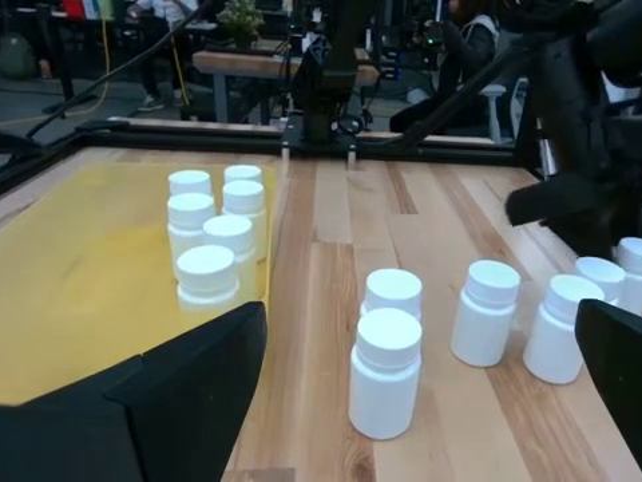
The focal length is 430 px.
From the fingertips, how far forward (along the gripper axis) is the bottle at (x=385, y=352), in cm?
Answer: ~9.5 cm
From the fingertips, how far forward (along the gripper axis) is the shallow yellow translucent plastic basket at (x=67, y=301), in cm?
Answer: ~20.4 cm
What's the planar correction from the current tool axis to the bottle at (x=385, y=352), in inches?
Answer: 0.4 in left, 2.9 in down
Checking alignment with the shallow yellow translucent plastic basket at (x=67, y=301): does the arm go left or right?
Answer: Left
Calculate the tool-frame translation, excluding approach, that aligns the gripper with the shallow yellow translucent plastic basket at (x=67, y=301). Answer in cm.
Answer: 26.2 cm left, 10.1 cm down
